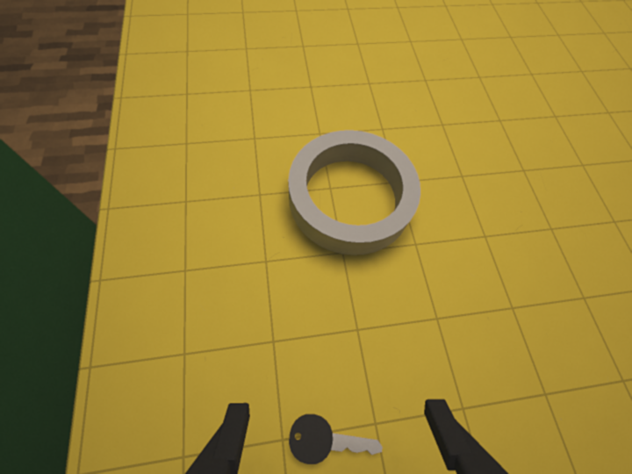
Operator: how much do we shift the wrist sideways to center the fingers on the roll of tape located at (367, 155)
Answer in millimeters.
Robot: 38 mm right
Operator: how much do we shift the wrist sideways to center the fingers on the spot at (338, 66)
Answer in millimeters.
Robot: 18 mm right
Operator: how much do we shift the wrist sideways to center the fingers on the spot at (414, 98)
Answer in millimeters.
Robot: 93 mm right
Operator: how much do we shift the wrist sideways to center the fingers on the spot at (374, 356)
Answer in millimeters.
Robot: 32 mm right
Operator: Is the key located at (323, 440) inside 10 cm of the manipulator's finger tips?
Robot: Yes
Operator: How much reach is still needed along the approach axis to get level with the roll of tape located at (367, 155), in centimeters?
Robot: 18.2 cm
